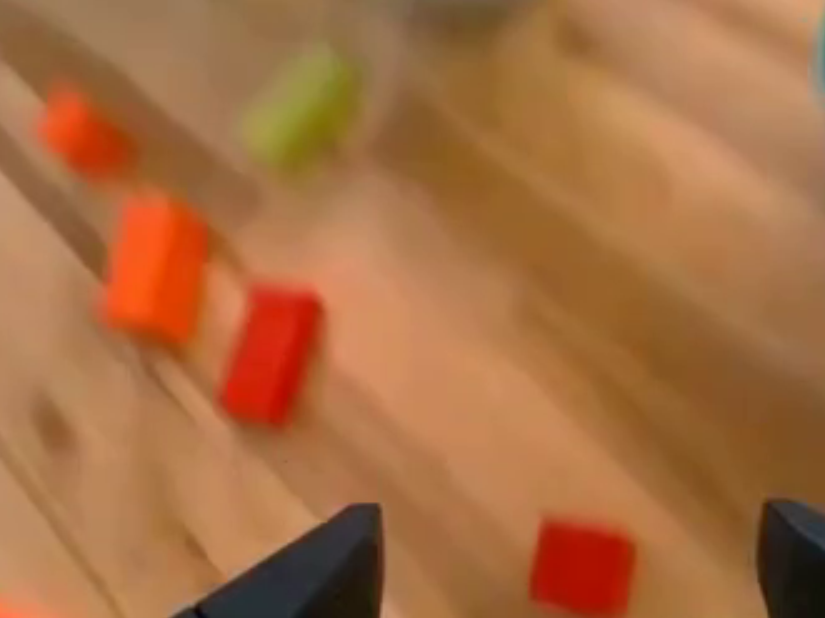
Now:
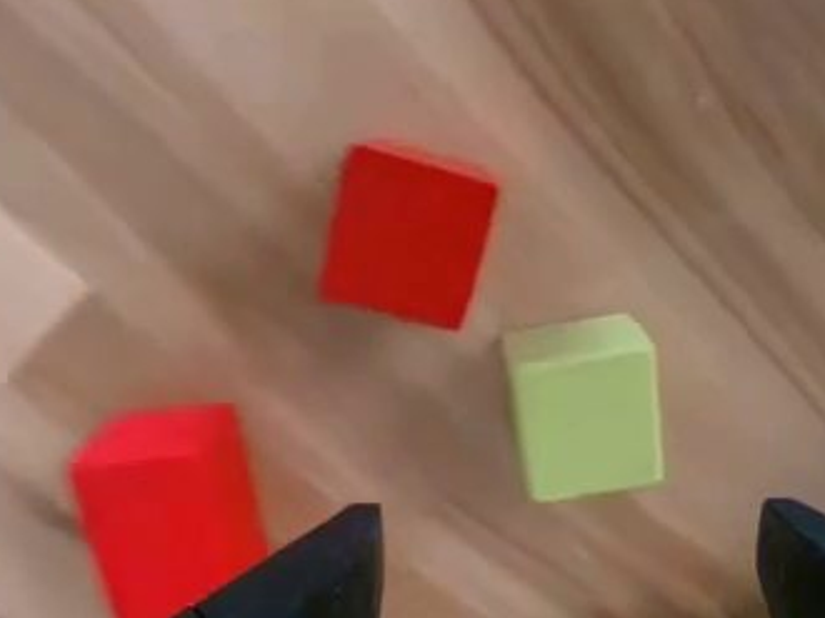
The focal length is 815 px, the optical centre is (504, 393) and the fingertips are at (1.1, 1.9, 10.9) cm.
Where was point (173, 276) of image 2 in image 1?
out of view
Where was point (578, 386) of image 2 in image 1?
out of view
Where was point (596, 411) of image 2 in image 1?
out of view
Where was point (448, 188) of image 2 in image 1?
[593, 534]
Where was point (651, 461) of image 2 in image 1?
out of view
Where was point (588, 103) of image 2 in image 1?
[685, 500]
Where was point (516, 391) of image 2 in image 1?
out of view
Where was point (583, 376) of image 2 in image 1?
out of view
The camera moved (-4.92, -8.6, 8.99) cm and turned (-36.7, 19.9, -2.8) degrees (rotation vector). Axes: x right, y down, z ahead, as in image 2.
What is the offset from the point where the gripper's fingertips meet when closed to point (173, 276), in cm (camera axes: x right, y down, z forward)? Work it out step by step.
Match in image 1: out of view, so can't triangulate
Estimated depth ≈ 18.0 cm
Right of the camera = (x − centre x) × depth ÷ focal length = (173 − 504) × 18.0 ÷ 815 = -7.3 cm
Down from the camera = (y − centre y) × depth ÷ focal length = (276 − 393) × 18.0 ÷ 815 = -2.6 cm
From the fingertips = (right, down, depth) − fingertips = (-7.3, -2.6, 18.0) − (1.1, 1.9, 10.9) = (-8.4, -4.5, 7.1) cm
Is that point where the fingertips would close? no
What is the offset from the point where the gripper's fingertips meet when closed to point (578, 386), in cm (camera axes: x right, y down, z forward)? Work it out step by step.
Match in image 1: out of view, so can't triangulate
Estimated depth ≈ 16.1 cm
Right of the camera = (x − centre x) × depth ÷ focal length = (578 − 504) × 16.1 ÷ 815 = 1.5 cm
Down from the camera = (y − centre y) × depth ÷ focal length = (386 − 393) × 16.1 ÷ 815 = -0.1 cm
From the fingertips = (right, down, depth) − fingertips = (1.5, -0.1, 16.1) − (1.1, 1.9, 10.9) = (0.4, -2.0, 5.2) cm
Is that point where the fingertips would close? no
